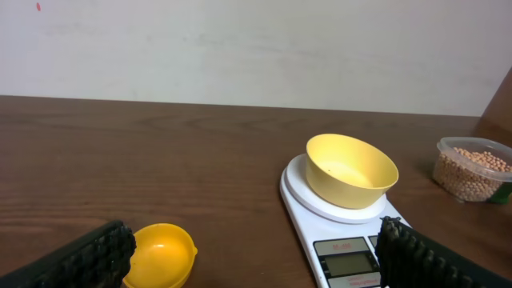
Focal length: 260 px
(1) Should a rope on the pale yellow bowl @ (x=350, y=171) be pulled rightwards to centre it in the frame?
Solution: No.
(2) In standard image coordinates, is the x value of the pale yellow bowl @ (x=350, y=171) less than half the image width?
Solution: No.
